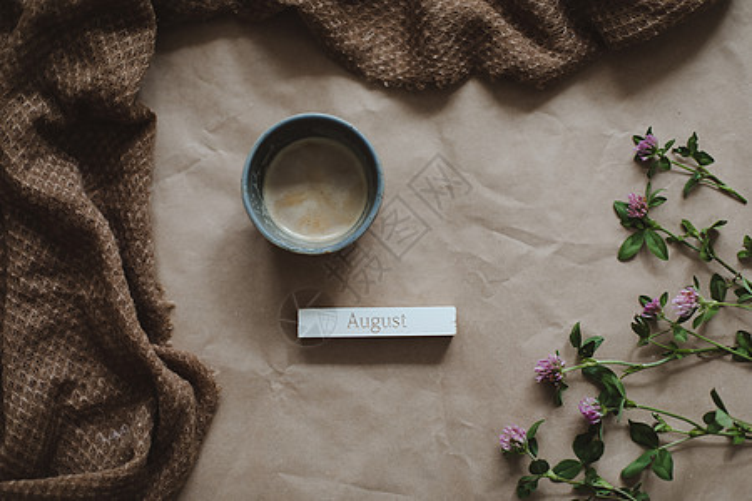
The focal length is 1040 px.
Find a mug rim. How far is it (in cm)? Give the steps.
Position in the image: (298, 242)
Edge pixels: (241, 181), (383, 192)
Apparent size = √((383 - 241)² + (192 - 181)²) = 142 px
Real size ≈ 8.3 cm
Distance from the camera = focal length · real size / apparent size = 1040 · 8.3 / 142 = 60.8 cm
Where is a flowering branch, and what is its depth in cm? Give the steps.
Position in the image: (687, 151)
Edge pixels: (632, 139), (746, 199)
Apparent size = √((746 - 632)² + (199 - 139)²) = 129 px
Real size ≈ 7.9 cm
Distance from the camera = focal length · real size / apparent size = 1040 · 7.9 / 129 = 63.7 cm
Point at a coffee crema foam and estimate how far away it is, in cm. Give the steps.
Position in the image: (315, 189)
Edge pixels: (279, 152), (351, 226)
Apparent size = √((351 - 279)² + (226 - 152)²) = 103 px
Real size ≈ 6.3 cm
Distance from the camera = focal length · real size / apparent size = 1040 · 6.3 / 103 = 63.6 cm
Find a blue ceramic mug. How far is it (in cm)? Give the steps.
Position in the image: (313, 184)
Edge pixels: (251, 217), (373, 151)
Apparent size = √((373 - 251)² + (217 - 151)²) = 139 px
Real size ≈ 8.5 cm
Distance from the camera = focal length · real size / apparent size = 1040 · 8.5 / 139 = 63.6 cm
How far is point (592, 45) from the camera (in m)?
0.64
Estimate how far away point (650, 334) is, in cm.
63.4
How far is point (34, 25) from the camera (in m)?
0.59
